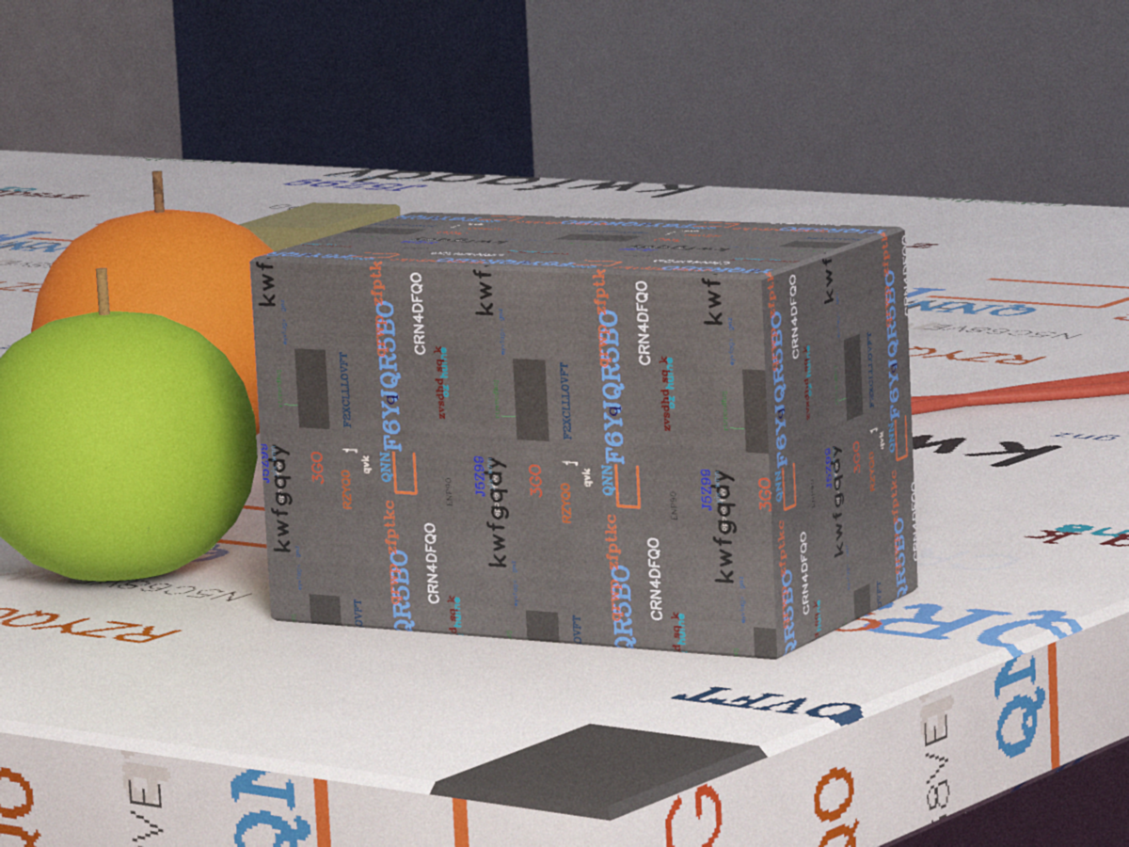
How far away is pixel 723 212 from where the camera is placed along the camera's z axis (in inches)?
63.47

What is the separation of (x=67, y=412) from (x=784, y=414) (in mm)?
170

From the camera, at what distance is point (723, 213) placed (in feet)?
5.282

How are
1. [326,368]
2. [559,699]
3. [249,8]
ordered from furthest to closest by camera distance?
[249,8] → [326,368] → [559,699]

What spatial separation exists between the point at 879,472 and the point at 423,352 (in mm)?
98

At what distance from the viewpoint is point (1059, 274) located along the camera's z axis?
145.2 centimetres

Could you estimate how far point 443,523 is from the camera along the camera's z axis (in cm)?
102.0

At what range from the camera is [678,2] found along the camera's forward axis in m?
5.792

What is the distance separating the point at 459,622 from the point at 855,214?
59.2 cm

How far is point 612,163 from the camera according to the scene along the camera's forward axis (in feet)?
19.336

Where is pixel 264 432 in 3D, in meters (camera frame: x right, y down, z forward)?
(-0.063, 0.002, 1.038)

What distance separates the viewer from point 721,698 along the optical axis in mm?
959

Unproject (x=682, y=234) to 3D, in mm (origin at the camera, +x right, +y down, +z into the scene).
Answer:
(25, -39, 1034)

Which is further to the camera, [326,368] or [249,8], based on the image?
[249,8]

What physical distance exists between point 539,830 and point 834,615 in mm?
136

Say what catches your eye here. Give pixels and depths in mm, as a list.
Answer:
- box [588, 429]: 999 mm

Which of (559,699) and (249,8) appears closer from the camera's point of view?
(559,699)

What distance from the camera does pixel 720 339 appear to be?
0.981m
